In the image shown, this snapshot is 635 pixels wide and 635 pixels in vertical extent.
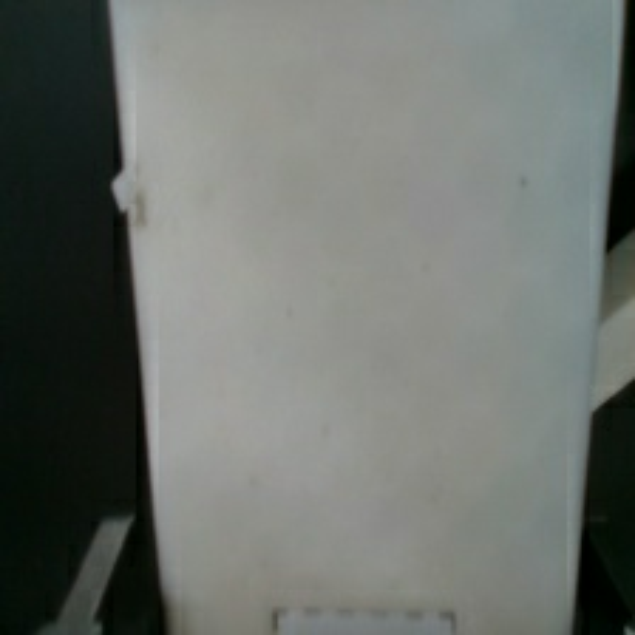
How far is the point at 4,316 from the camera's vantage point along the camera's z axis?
0.24 meters

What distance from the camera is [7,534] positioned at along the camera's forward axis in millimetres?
264

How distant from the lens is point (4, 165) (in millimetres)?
219

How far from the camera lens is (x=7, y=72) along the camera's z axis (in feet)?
0.69
